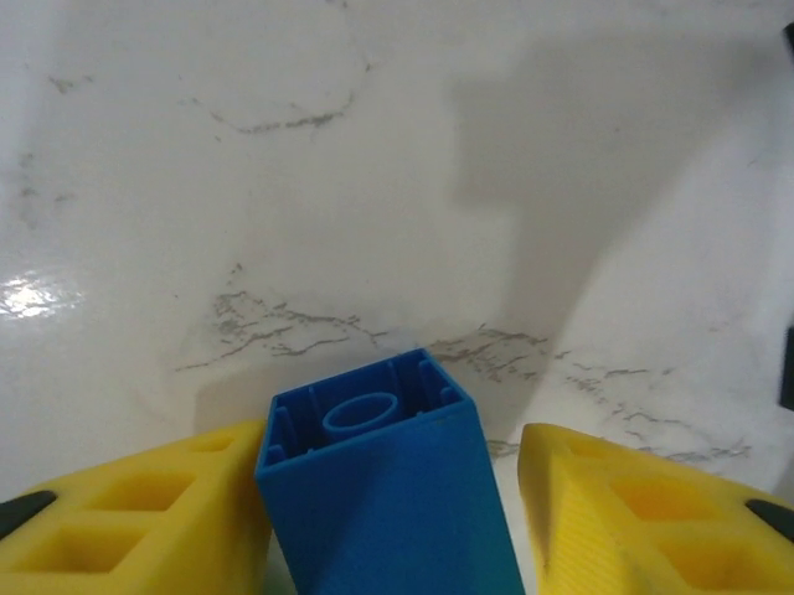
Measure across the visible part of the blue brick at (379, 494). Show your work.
True size ≈ 3.3 cm
Endpoints: (271, 523), (491, 466)
Size in pixels = sqrt((491 - 271)^2 + (523 - 466)^2) = 227 px
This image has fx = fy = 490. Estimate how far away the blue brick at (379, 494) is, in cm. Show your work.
Distance = focal length * true size / size in pixels = 490 * 3.3 / 227 = 7.1 cm
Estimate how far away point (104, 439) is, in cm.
9.0
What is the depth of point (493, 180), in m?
0.096
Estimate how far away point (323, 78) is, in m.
0.088
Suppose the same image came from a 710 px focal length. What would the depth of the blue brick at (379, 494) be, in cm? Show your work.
Distance = focal length * true size / size in pixels = 710 * 3.3 / 227 = 10.3 cm
